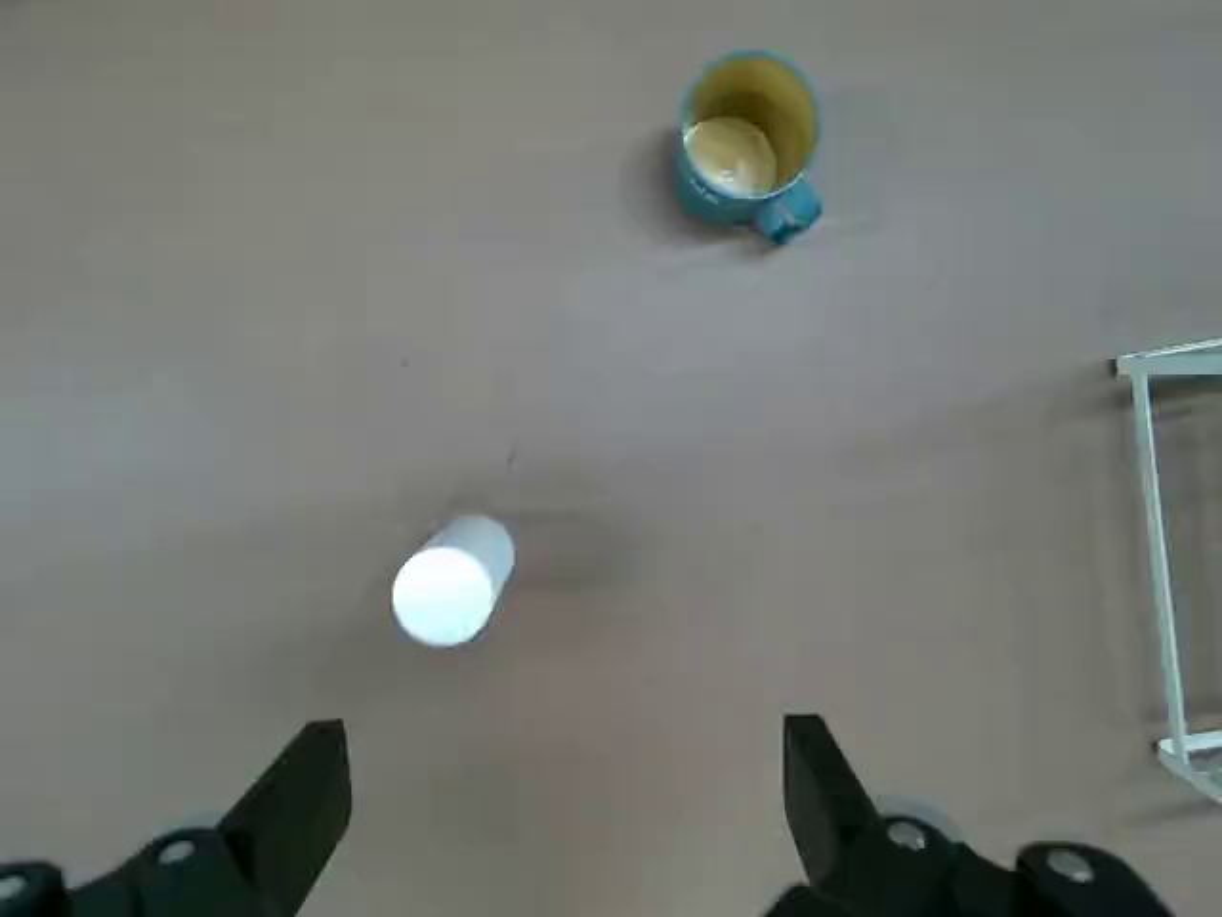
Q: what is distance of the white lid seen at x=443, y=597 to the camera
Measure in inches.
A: 16.7 in
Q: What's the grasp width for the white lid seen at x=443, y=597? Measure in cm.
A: 5.7 cm
